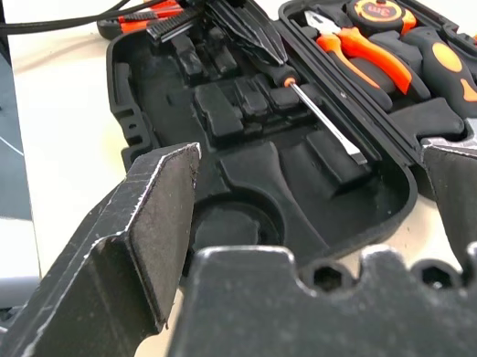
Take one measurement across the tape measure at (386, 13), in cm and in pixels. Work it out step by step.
True size ≈ 6.2 cm
Opposite edges: (347, 13), (411, 13)
Apparent size = 411 − 347 = 64 px
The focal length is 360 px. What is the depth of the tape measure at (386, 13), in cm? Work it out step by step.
Distance = focal length × true size ÷ apparent size = 360 × 6.2 ÷ 64 = 34.9 cm
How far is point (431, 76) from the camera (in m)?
0.277
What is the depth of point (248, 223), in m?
0.189
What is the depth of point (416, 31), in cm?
31.7
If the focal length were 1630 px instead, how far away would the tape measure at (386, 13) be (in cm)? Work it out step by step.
Distance = focal length × true size ÷ apparent size = 1630 × 6.2 ÷ 64 = 157.9 cm
